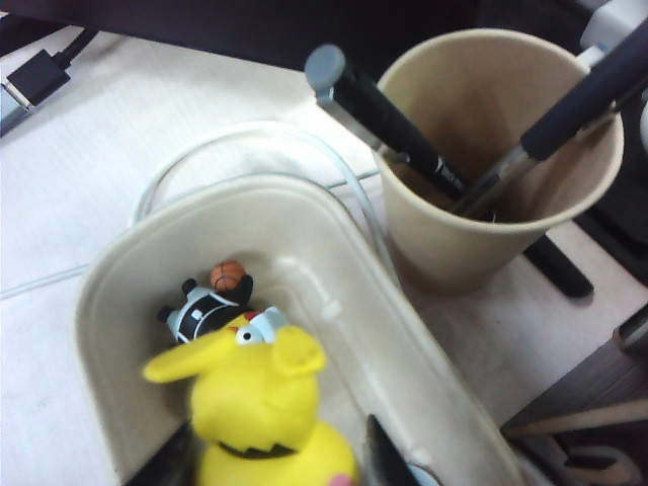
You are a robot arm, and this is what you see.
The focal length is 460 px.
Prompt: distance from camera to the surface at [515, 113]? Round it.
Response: 0.17 m

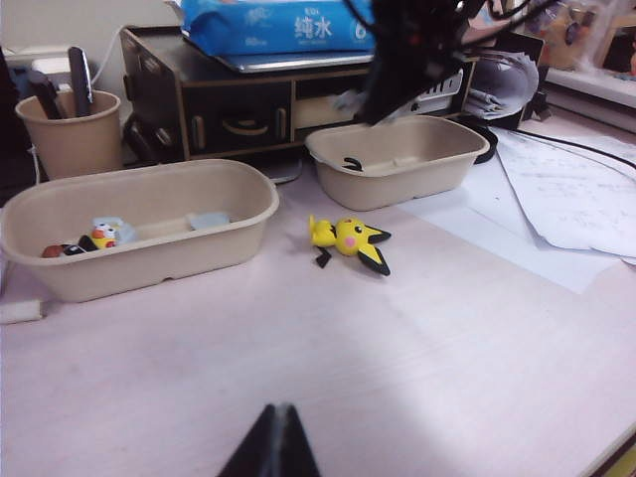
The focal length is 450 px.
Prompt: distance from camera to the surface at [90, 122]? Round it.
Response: 0.35 m

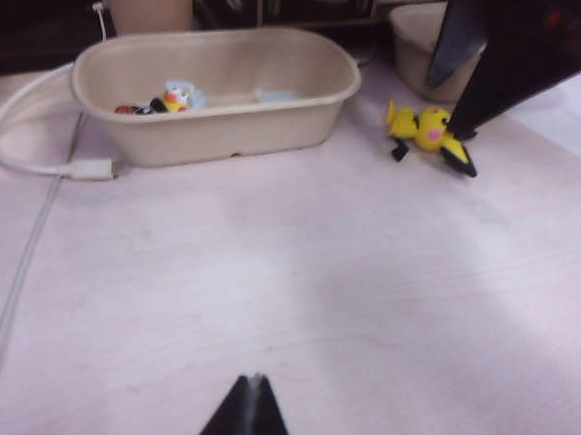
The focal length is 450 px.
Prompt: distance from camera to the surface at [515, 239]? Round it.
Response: 0.27 m

